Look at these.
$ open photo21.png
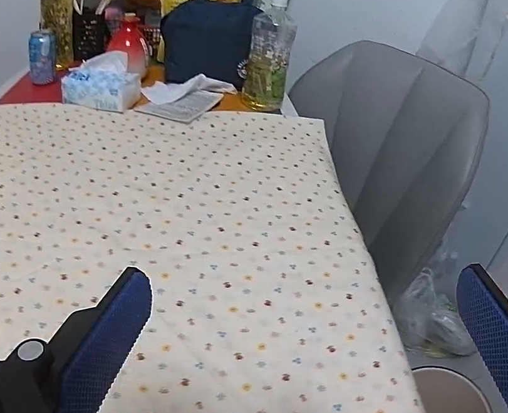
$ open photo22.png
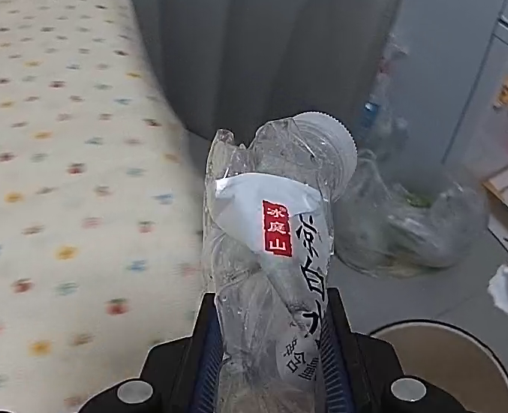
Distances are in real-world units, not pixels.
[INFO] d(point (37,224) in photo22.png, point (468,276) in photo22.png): 1095 mm
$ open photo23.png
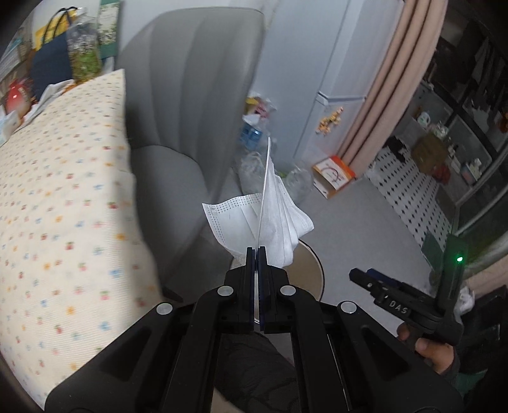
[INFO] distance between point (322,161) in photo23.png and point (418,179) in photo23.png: 1434 mm
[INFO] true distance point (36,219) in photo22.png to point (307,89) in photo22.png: 373 mm
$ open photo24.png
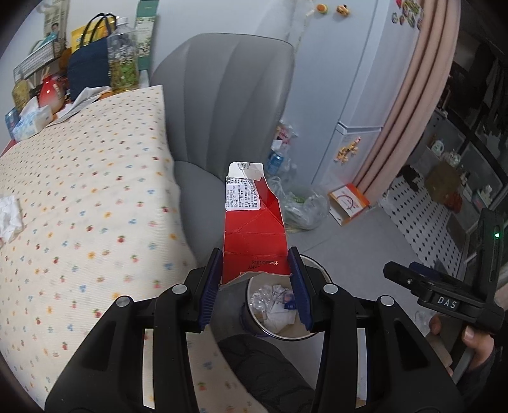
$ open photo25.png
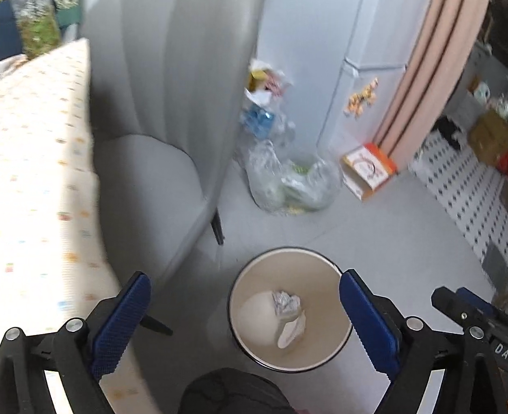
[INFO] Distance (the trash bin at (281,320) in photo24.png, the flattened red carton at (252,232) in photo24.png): 603 mm
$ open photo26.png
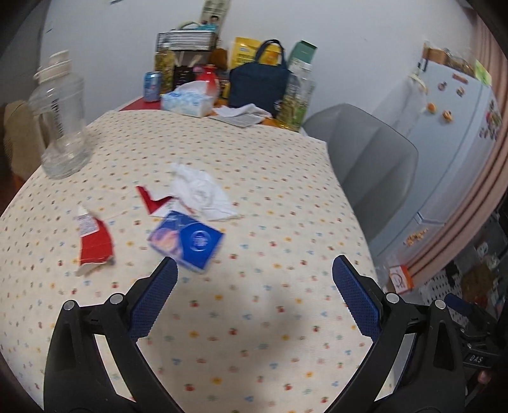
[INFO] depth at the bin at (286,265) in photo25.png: 536 mm
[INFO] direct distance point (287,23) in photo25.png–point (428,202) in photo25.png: 1178 mm
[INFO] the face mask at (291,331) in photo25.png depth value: 603 mm
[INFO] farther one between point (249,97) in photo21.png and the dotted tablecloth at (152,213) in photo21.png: point (249,97) in photo21.png
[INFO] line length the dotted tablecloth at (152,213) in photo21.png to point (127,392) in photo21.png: 239 mm
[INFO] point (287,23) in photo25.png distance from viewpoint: 770 mm
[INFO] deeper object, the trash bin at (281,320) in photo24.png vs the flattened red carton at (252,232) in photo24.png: the trash bin
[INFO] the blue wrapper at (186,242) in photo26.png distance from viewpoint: 198 mm
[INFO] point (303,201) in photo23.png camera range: 1112 mm
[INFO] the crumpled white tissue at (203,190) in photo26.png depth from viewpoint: 261 mm
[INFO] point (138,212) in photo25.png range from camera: 469 mm
